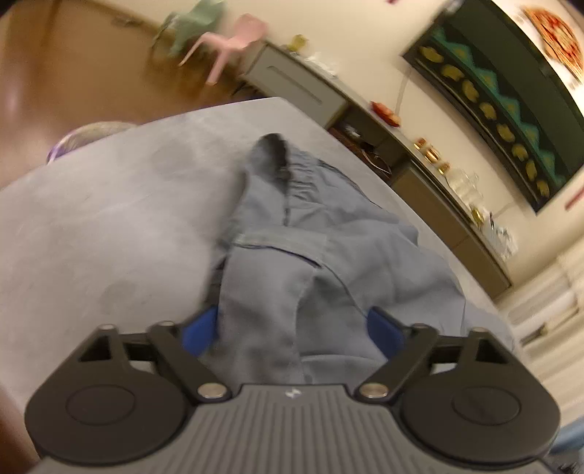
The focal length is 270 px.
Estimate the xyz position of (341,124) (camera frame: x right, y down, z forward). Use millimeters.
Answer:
(321, -798, 1558)

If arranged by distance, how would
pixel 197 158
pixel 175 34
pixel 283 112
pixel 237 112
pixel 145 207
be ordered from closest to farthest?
1. pixel 145 207
2. pixel 197 158
3. pixel 237 112
4. pixel 283 112
5. pixel 175 34

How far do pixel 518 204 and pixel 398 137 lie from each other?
1.076 meters

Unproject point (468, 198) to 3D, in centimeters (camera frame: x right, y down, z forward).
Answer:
(118.2, -35.7, 152.8)

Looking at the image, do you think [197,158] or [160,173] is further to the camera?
[197,158]

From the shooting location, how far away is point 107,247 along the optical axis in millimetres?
171

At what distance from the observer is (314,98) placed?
139.0cm

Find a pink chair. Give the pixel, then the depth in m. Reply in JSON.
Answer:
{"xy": [234, 40], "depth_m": 1.495}

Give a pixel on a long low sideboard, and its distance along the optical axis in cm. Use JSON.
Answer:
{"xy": [417, 156], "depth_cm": 143.3}

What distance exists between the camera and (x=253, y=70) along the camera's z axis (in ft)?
4.577

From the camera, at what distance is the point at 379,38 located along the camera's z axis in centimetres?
130.0

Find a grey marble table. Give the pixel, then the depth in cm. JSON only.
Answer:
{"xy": [110, 226], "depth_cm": 18.0}

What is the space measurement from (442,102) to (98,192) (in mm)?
1890

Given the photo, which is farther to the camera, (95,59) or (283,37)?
(283,37)

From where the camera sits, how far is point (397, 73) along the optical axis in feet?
4.577

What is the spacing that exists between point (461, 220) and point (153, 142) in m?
1.666

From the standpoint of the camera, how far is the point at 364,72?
147.2cm

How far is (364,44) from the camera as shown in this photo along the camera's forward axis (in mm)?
1358

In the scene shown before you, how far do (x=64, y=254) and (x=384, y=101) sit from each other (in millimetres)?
1874

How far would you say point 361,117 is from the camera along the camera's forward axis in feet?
5.081
